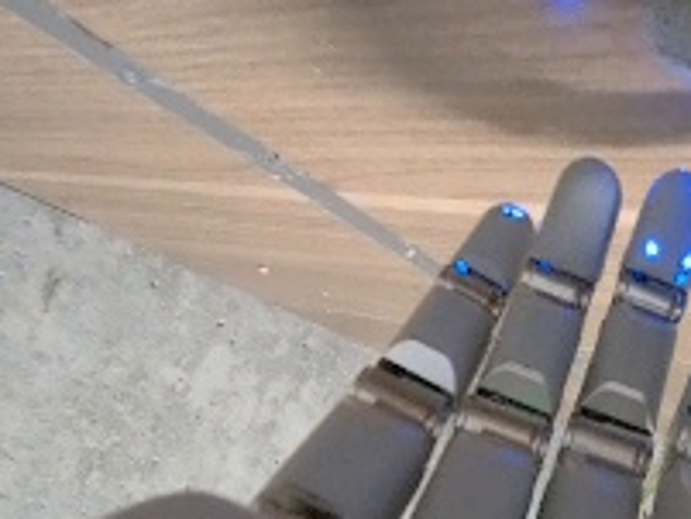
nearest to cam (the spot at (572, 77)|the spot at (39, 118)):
the spot at (572, 77)
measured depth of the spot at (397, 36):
17.5 centimetres
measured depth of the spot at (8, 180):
44.4 centimetres
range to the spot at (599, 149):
18.4 centimetres
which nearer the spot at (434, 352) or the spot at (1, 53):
the spot at (434, 352)
